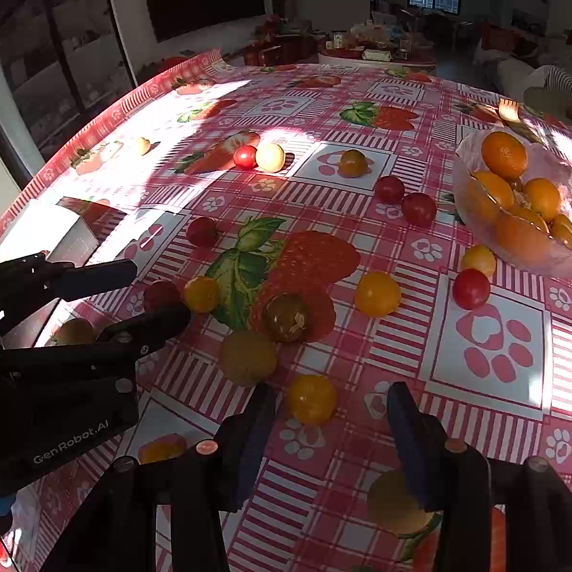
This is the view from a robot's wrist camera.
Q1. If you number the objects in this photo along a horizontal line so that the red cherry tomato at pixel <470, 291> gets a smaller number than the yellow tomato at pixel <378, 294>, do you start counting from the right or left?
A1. Right.

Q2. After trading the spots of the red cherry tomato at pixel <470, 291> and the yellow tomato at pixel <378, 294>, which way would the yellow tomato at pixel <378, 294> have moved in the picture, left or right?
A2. Right.

